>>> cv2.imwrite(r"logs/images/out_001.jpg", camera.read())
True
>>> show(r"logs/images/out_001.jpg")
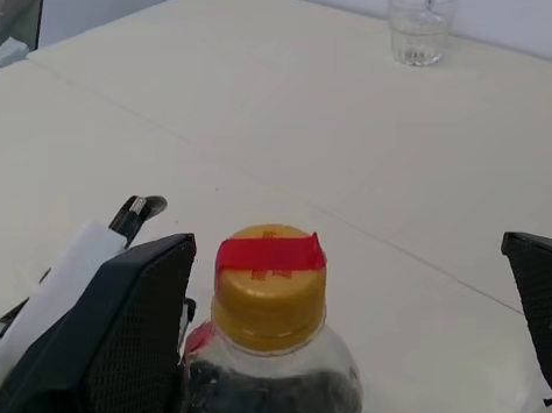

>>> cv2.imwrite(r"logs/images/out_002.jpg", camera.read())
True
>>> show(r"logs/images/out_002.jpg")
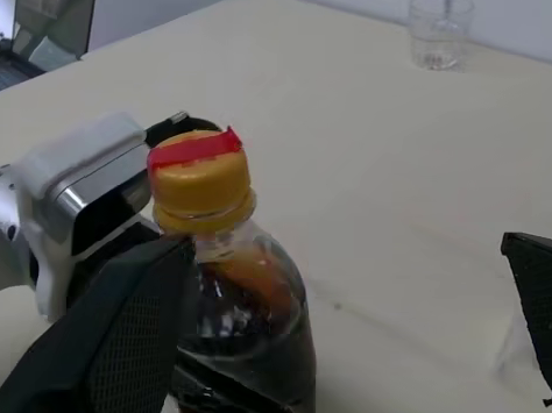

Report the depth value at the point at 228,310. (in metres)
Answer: 0.154 m
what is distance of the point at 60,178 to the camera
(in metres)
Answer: 0.152 m
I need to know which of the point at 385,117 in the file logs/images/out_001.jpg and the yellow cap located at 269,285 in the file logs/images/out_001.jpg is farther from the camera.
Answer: the point at 385,117 in the file logs/images/out_001.jpg
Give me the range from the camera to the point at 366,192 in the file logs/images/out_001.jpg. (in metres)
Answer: 0.396 m
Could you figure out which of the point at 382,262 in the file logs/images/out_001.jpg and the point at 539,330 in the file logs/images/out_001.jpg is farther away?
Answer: the point at 382,262 in the file logs/images/out_001.jpg
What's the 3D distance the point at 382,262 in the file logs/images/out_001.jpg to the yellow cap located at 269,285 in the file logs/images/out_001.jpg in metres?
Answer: 0.245 m
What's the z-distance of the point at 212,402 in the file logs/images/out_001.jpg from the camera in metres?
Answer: 0.133 m
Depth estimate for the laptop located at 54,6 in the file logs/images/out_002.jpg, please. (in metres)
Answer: 0.953 m
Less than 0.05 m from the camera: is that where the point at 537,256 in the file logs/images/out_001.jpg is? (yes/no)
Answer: no
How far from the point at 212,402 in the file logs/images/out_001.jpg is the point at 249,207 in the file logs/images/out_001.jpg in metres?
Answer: 0.266 m
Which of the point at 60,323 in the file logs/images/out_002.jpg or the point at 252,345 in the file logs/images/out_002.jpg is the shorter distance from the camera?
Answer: the point at 60,323 in the file logs/images/out_002.jpg
